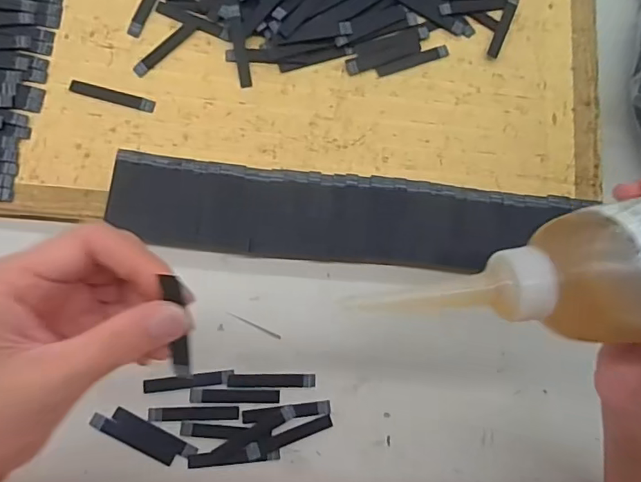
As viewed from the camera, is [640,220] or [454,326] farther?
[454,326]

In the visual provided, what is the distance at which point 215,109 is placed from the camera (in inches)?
14.58

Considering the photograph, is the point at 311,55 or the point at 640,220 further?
the point at 311,55

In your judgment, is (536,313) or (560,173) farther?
(560,173)

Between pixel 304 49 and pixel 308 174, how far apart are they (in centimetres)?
9.7

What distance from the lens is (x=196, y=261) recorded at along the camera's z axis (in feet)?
1.181

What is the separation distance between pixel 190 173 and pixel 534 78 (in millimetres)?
277

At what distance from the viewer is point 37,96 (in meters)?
0.359

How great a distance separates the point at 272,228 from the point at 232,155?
0.061 m

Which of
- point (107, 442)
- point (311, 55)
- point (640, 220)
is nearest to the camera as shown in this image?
point (640, 220)

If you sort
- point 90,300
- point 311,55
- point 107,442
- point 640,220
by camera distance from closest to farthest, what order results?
point 640,220, point 90,300, point 107,442, point 311,55

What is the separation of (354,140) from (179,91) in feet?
0.440

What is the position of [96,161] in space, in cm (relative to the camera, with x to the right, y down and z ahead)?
(-15.8, -5.6, 35.5)

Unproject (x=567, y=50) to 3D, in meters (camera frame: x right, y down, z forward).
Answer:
(0.199, -0.153, 0.404)

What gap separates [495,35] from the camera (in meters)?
0.398

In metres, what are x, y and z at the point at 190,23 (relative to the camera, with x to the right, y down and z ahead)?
(-0.098, -0.164, 0.380)

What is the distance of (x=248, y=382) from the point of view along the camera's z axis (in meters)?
0.350

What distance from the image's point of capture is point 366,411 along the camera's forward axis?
35.5 centimetres

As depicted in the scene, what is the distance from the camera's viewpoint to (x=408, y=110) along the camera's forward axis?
384 mm

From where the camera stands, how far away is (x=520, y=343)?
36.9 centimetres

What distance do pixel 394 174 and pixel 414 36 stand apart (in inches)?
4.45

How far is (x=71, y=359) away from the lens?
0.654 ft

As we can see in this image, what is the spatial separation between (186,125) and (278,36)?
0.095 meters
